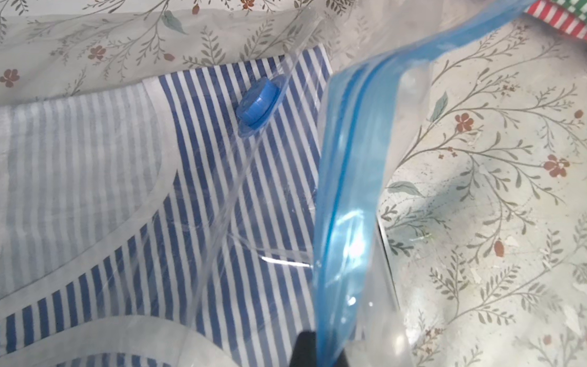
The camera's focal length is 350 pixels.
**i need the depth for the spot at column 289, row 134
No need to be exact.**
That's 0.28 m.

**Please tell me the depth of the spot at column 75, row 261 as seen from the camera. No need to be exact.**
Roughly 0.27 m.

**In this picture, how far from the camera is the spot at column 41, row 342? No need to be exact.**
Maybe 0.26 m.

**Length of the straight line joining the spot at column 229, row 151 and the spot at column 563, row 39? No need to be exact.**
I get 0.30 m.

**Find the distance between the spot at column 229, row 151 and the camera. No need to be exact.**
0.28 m.

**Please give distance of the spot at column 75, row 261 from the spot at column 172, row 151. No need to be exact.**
roughly 0.10 m

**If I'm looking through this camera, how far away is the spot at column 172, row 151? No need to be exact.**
Roughly 0.29 m from the viewpoint.

